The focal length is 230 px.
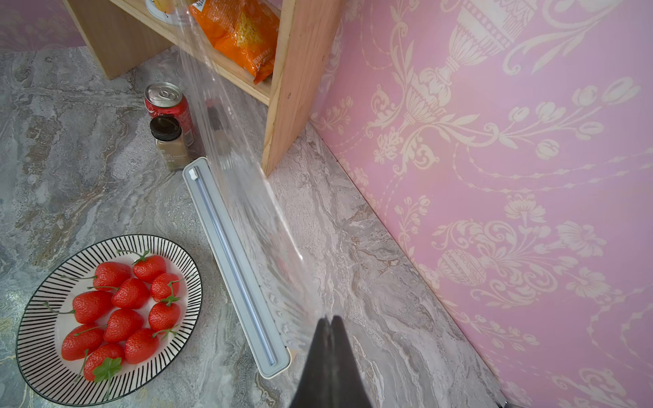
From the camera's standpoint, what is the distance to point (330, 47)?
45.6cm

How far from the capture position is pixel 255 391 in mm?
365

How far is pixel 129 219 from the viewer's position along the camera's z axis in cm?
40.3

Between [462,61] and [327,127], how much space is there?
0.34 metres

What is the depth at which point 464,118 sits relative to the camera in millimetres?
354

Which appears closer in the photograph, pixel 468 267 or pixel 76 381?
pixel 76 381

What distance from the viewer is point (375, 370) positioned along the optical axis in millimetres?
436

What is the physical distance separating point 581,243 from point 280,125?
1.550 ft

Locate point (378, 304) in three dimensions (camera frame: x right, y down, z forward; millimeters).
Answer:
(110, 208, 491)

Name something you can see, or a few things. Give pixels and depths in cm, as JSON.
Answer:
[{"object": "long pale grey dispenser box", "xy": [233, 269], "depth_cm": 32.2}]

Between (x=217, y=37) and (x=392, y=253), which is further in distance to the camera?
(x=392, y=253)

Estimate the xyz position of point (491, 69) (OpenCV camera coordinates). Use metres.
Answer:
(0.220, -0.163, 0.306)

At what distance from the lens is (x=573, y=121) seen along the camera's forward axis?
0.27m

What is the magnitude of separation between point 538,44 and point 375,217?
1.304ft

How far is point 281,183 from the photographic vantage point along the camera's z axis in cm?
53.4

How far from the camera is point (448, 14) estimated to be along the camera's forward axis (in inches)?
12.47

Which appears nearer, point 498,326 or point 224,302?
point 224,302

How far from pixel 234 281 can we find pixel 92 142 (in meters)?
0.39
